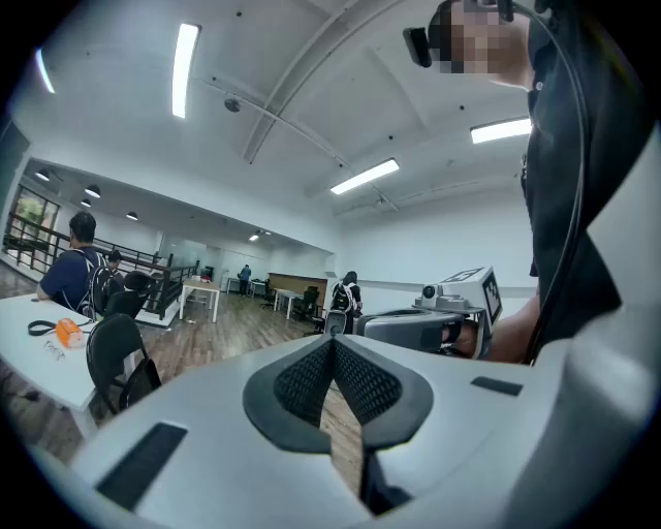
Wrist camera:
1. What's the length of the vector from the spot at x=378, y=280 to the spot at x=318, y=238 (feet)? Digits only.
5.9
2. What's the length of the vector from the spot at x=423, y=150 to the spot at x=333, y=159 (feet)? Digits only.
5.1
3. What's the length of the vector from the spot at x=363, y=274 to the spot at x=364, y=130 (feet)? Digits only.
9.4
